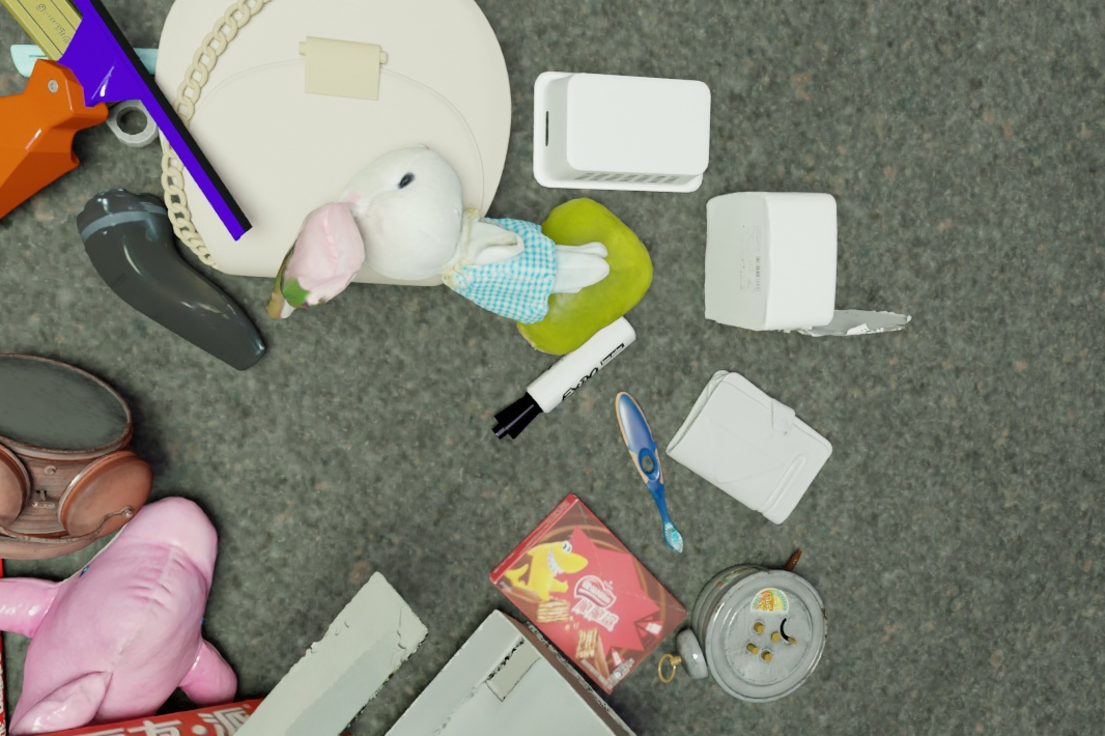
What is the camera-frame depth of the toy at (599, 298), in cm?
67.6
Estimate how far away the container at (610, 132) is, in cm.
67.3
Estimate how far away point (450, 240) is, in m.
0.51
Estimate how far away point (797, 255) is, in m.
0.64
